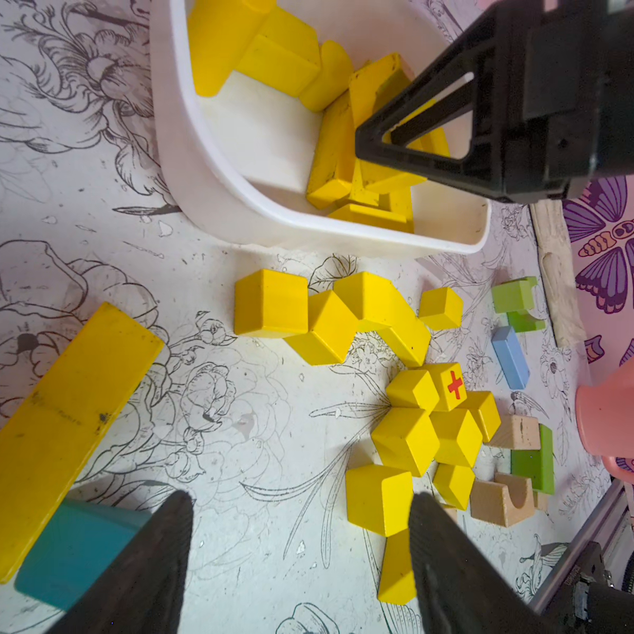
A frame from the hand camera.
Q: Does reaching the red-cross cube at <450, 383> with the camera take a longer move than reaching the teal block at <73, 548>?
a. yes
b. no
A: a.
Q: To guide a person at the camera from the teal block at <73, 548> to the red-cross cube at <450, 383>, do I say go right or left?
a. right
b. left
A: a.
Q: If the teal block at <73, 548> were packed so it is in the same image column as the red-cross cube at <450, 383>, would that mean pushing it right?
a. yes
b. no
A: a.
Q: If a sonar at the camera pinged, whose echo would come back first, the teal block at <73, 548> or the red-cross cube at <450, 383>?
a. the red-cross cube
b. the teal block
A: b.
